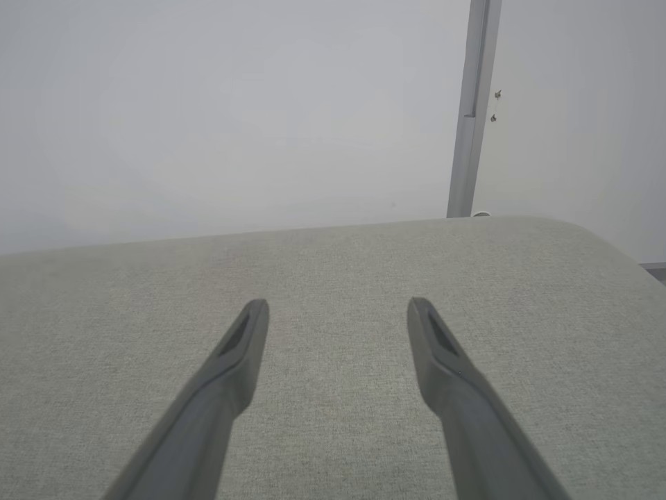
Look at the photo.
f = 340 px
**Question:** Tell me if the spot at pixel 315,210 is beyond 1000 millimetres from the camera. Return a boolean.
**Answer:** false

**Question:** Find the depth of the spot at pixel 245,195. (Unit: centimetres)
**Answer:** approx. 59.5 centimetres

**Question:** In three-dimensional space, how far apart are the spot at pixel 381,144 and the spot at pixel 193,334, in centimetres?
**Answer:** approx. 41.7 centimetres

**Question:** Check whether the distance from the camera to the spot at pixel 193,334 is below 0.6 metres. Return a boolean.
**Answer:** true

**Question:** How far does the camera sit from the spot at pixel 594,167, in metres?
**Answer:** approx. 0.613 metres

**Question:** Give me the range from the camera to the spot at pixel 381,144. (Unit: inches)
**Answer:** approx. 22.1 inches

